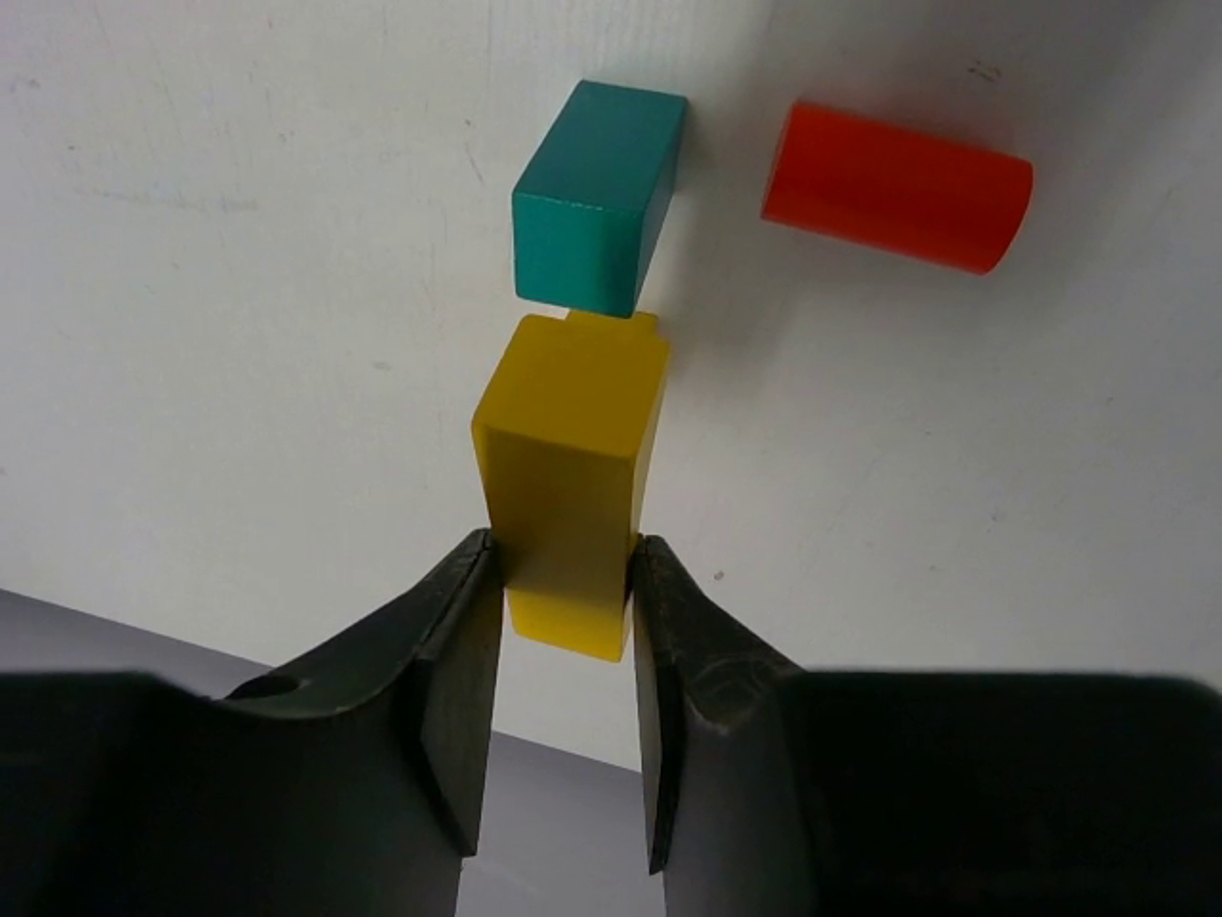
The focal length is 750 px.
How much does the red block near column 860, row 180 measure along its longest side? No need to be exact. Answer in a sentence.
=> At full length, the red block near column 860, row 180 measures close to 51 mm.
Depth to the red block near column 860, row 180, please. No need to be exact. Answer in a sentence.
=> The distance from the camera to the red block near column 860, row 180 is 151 mm.
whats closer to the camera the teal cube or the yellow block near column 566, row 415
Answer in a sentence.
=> In the depth comparison of the teal cube and the yellow block near column 566, row 415, the closer one is the yellow block.
